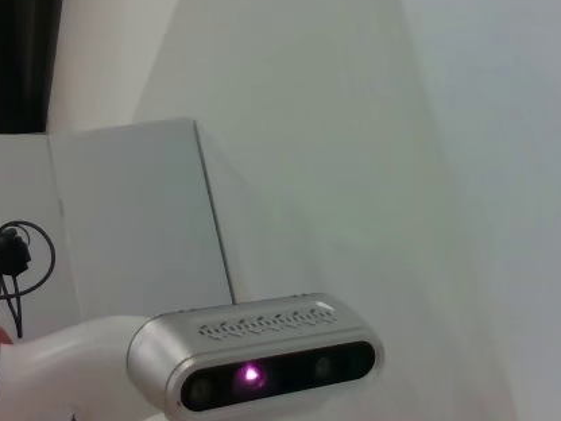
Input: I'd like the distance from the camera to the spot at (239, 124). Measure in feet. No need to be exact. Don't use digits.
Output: Six feet.
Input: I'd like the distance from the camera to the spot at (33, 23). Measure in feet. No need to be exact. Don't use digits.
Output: Fourteen feet.
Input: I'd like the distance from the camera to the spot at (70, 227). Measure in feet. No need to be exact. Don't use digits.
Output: Seven feet.
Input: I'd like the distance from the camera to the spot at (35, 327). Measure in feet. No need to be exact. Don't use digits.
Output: Seven feet.
